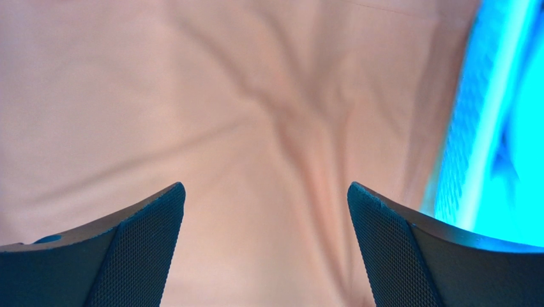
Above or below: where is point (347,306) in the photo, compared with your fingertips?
below
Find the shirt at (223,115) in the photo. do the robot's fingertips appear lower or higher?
lower
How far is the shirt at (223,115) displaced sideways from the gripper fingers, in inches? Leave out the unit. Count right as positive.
-1.8
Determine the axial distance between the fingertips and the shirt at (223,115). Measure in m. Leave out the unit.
0.132
